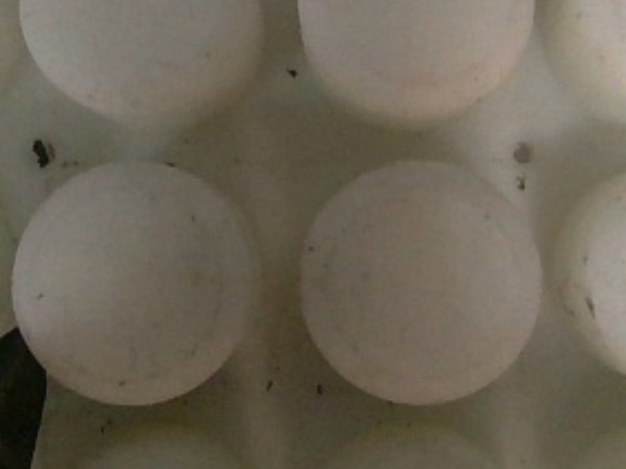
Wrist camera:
pixel (x=69, y=428) distance from viewpoint: 10cm
depth reading for pixel (x=594, y=258): 9cm
distance from pixel (x=69, y=428) to pixel (x=347, y=219): 4cm
